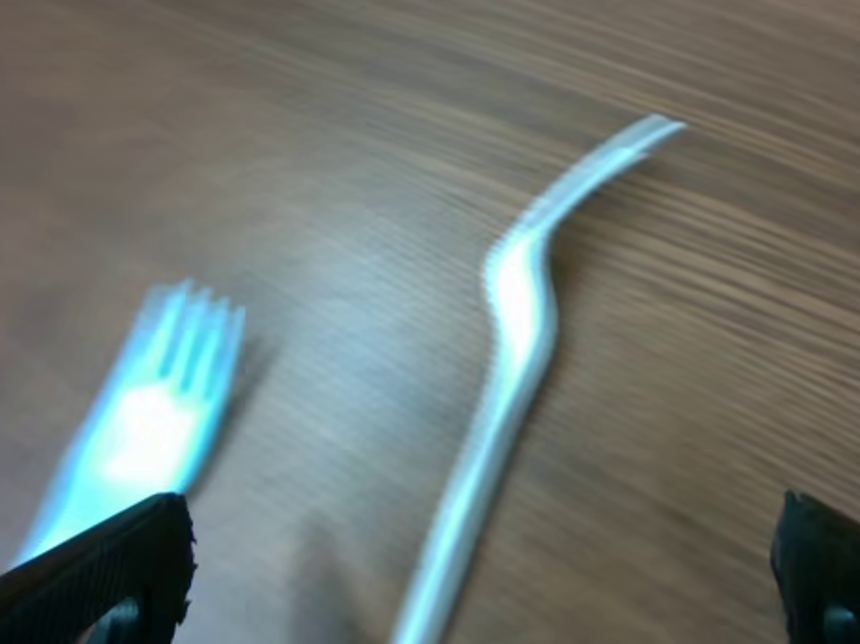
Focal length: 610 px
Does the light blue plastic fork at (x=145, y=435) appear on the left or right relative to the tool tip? left
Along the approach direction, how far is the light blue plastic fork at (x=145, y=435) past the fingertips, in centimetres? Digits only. 4.2
